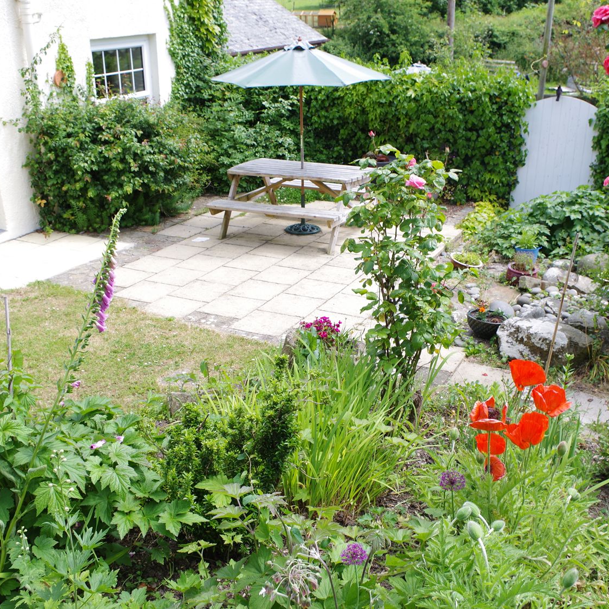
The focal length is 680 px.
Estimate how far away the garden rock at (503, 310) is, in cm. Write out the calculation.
Endpoints: (489, 303), (514, 314)
Real size ≈ 21.8 cm
Size in pixels = √((514 − 489)² + (314 − 303)²) = 27 px
Depth = focal length × real size ÷ size in pixels = 680 × 21.8 ÷ 27 = 549.0 cm
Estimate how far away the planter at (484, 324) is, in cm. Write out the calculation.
Endpoints: (466, 317), (505, 317)
Real size ≈ 29.3 cm
Size in pixels = 505 − 466 = 39 px
Depth = focal length × real size ÷ size in pixels = 680 × 29.3 ÷ 39 = 510.9 cm
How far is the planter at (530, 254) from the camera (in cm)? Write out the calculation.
Endpoints: (515, 254), (538, 255)
Real size ≈ 22.8 cm
Size in pixels = √((538 − 515)² + (255 − 254)²) = 23 px
Depth = focal length × real size ÷ size in pixels = 680 × 22.8 ÷ 23 = 674.1 cm
